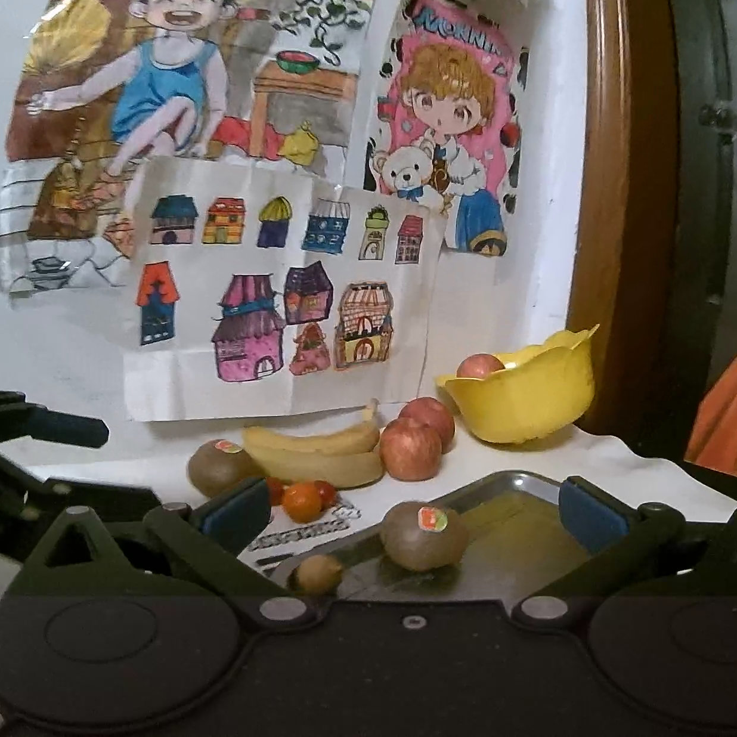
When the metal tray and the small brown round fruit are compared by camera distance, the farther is the metal tray.
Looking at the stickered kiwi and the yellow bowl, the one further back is the yellow bowl.
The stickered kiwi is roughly 6.6 cm across.
